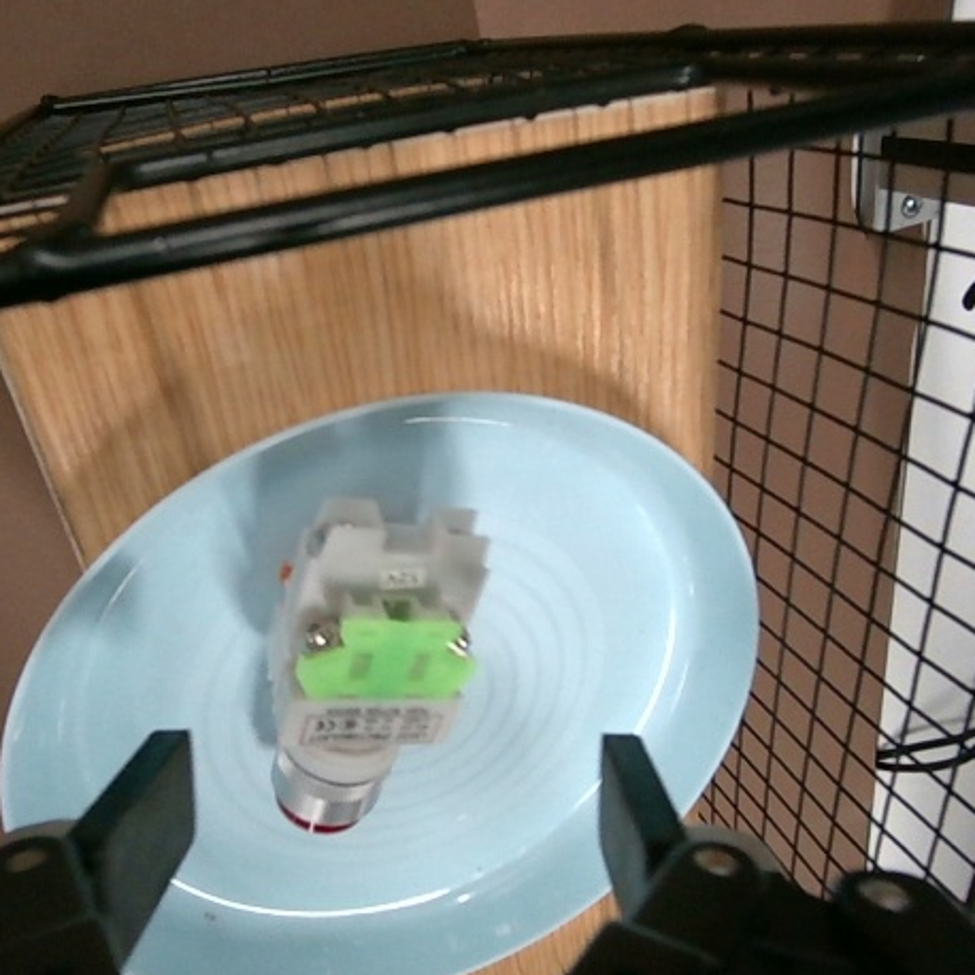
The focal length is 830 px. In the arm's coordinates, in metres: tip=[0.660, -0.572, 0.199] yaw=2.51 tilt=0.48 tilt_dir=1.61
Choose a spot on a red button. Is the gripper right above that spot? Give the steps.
Red button: pixel (379, 652)
Spot straight below the gripper: (376, 738)
Error right in the image ≈ 0.001 m
Error up in the image ≈ 0.023 m
Image right, in the arm's axes = (cos(yaw), sin(yaw)) = (cos(2.51), sin(2.51)) = (-0.807, 0.590)
Image up, in the arm's axes = (-sin(yaw), cos(yaw)) = (-0.590, -0.807)
Move = error right × image right + error up × image up = 0.001 × (-0.807, 0.590) + 0.023 × (-0.590, -0.807) = (-0.014, -0.018) m
New position = tip + move = (0.660, -0.572) + (-0.014, -0.018) = (0.646, -0.590) m
Length of the move = √((-0.014)² + (-0.018)²) = 0.023 m
Lined up (within 0.02 m)? 0.023 ≥ 0.02, so no
